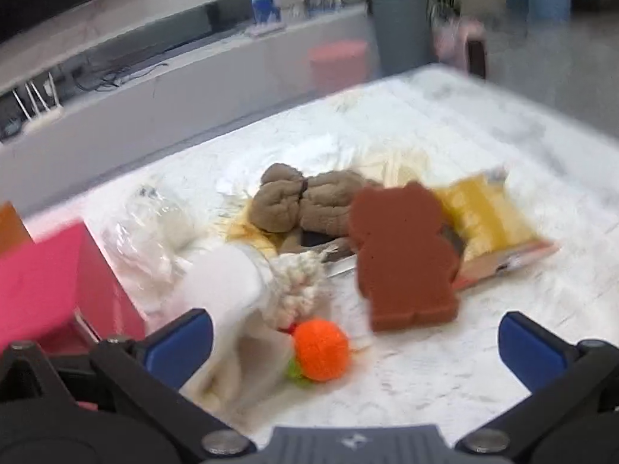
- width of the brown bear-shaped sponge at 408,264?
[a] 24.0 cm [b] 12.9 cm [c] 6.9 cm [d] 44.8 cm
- [c]
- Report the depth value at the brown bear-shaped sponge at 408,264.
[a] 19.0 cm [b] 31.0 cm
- [b]
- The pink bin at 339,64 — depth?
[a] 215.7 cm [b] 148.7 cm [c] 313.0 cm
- [b]
